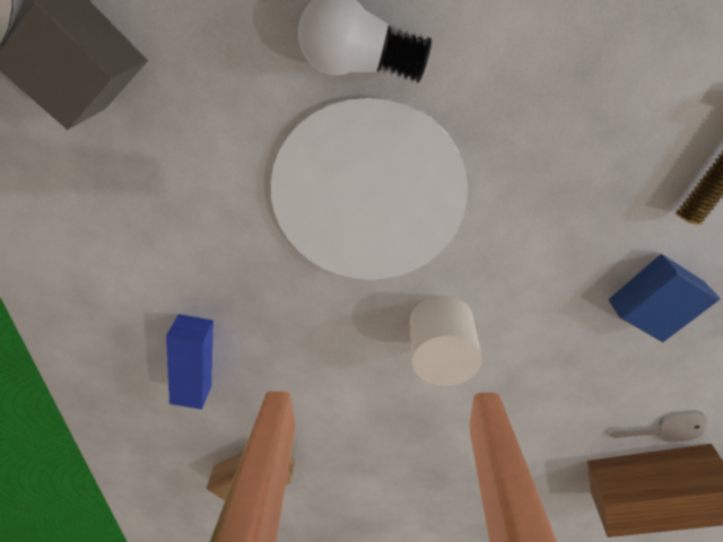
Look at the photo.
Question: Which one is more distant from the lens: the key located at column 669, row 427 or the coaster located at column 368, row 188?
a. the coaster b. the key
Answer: b.

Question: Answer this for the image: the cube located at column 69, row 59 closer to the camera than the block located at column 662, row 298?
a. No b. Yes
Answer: b.

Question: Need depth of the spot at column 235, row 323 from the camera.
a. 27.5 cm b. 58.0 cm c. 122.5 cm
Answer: a.

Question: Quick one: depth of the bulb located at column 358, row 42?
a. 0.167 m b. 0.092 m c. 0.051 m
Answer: a.

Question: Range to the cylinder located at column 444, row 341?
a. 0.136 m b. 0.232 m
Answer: b.

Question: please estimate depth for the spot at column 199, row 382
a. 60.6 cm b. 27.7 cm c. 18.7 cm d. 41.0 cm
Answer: b.

